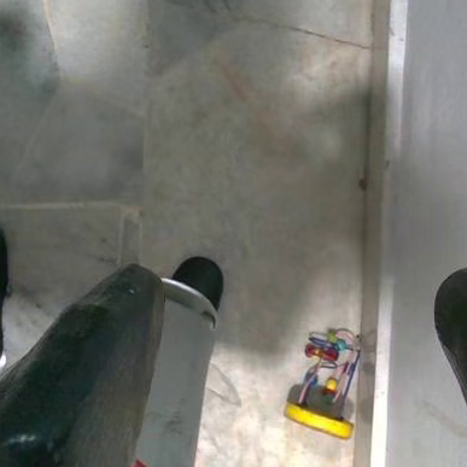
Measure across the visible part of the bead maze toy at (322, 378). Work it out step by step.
True span ≈ 12.0 cm
Edge pixels: (318, 430), (327, 332)
Apparent span = √((327 − 318)² + (430 − 332)²) = 98 px
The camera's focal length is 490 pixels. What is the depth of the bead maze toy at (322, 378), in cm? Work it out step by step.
Distance = focal length × true span ÷ apparent span = 490 × 12.0 ÷ 98 = 60.0 cm
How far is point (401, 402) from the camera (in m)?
0.493
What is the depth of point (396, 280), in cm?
51.5
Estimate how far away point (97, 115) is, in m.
0.637
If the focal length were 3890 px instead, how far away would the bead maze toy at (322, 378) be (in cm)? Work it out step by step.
Distance = focal length × true span ÷ apparent span = 3890 × 12.0 ÷ 98 = 476.3 cm
